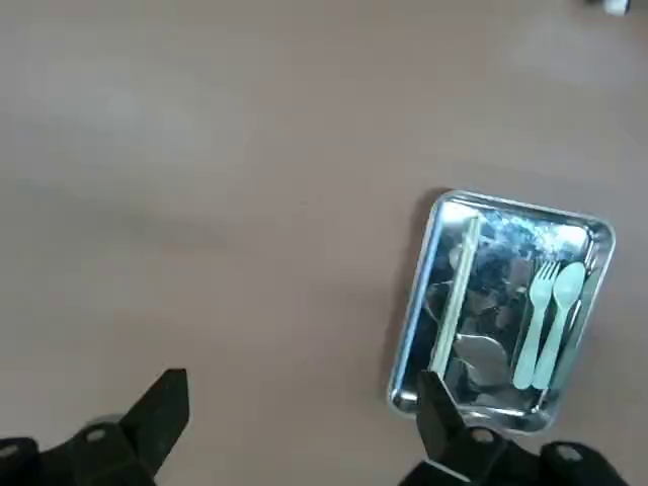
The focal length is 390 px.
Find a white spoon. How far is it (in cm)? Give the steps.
Position in the image: (568, 286)
Endpoints: (534, 386), (576, 262)
Size in pixels = √((576 − 534)² + (386 − 262)²) = 131 px
True size ≈ 15.7 cm
Distance from the camera = focal length × true size ÷ size in pixels = 390 × 15.7 ÷ 131 = 46.7 cm
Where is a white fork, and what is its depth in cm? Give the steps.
Position in the image: (545, 277)
Endpoints: (518, 388), (548, 262)
Size in pixels = √((548 − 518)² + (388 − 262)²) = 130 px
True size ≈ 15.8 cm
Distance from the camera = focal length × true size ÷ size in pixels = 390 × 15.8 ÷ 130 = 47.4 cm
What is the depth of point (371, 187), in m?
0.434
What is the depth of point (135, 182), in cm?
43.0
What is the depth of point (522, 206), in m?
0.431
